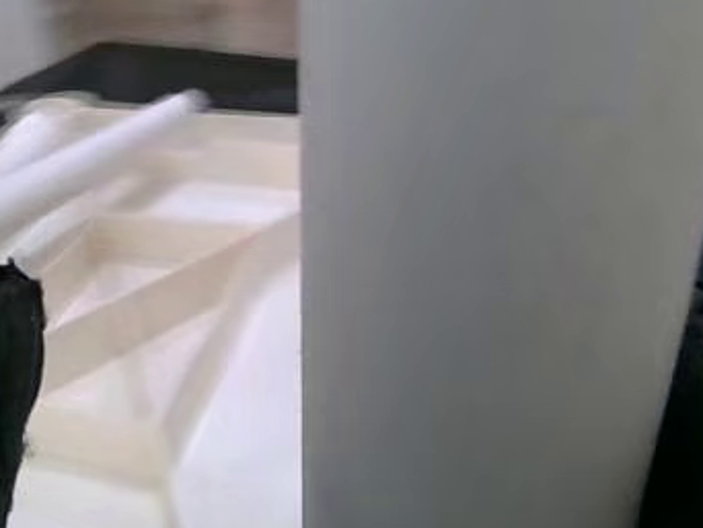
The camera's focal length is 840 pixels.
Q1. Has pixel (x=496, y=218) got more than 20 cm of space between it and the camera?
A1. No

Q2. What's the depth of pixel (x=486, y=292) in this frame?
A2. 6.6 cm

Q3. What's the distance from my viewpoint to pixel (x=453, y=231)?
A3. 6.5 cm

